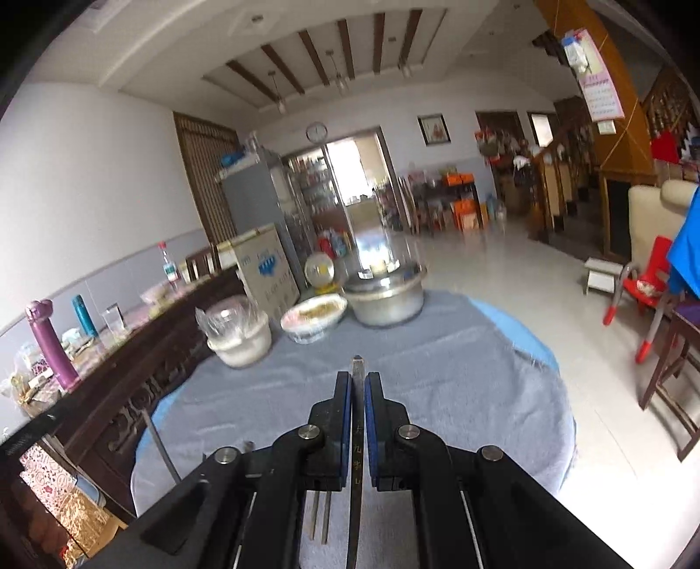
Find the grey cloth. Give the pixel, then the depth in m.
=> x=438, y=372, 0.43 meters
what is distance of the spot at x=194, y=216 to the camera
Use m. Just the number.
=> 2.20
